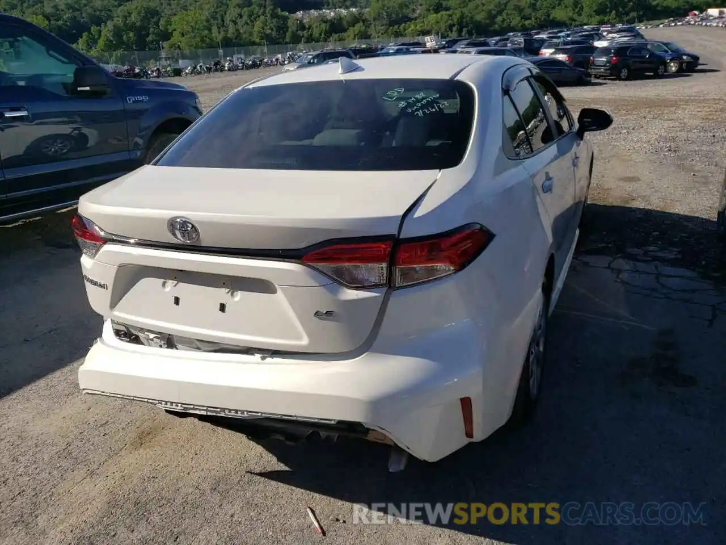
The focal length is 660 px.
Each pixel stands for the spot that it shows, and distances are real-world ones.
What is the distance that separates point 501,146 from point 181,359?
161cm

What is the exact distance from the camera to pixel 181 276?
2.46 m

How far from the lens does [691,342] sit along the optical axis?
13.0ft

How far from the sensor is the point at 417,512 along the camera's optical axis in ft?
8.87

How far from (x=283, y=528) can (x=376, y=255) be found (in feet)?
4.00

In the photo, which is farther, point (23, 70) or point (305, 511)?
point (23, 70)

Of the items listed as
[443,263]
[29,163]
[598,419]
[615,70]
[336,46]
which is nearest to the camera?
[443,263]

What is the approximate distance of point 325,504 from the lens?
9.07 ft

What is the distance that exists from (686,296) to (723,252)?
43.9 inches

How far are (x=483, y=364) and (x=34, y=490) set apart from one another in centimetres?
207

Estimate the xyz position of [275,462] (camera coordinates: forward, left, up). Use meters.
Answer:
(3.05, 0.40, -0.88)

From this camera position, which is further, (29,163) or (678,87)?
(678,87)

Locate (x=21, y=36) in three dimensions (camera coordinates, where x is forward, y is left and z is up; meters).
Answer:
(5.82, 3.00, 2.08)

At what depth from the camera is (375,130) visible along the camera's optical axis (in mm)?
3004

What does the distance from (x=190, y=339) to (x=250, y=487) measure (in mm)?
767

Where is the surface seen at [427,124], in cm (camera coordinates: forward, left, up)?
(292, -29, 65)

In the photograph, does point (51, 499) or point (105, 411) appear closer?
point (51, 499)

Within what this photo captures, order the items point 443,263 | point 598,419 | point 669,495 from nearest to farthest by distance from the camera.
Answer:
point 443,263, point 669,495, point 598,419

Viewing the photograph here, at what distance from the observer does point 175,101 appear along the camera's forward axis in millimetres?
6961

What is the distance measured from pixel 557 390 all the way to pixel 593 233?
9.64 ft

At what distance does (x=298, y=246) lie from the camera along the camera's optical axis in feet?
7.28

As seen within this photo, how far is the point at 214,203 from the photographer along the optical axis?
2.39m

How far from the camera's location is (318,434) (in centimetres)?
259
